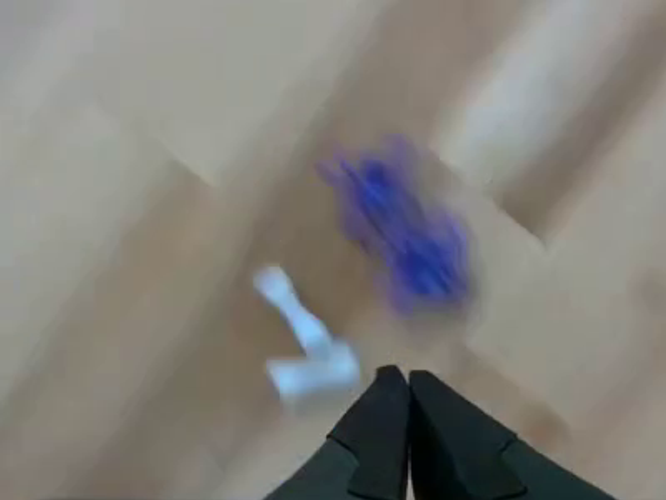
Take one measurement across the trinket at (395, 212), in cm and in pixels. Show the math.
Real size ~ 5.5 cm
Edges: (358, 154), (457, 308)
Size in the image = sqrt((457 - 358)**2 + (308 - 154)**2) = 183 px
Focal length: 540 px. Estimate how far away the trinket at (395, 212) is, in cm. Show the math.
Distance = focal length * real size / size in the image = 540 * 5.5 / 183 = 16.2 cm
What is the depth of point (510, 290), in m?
0.165
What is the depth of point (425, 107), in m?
0.158
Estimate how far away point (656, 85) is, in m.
0.164
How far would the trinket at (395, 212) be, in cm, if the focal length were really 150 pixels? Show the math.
Distance = focal length * real size / size in the image = 150 * 5.5 / 183 = 4.5 cm
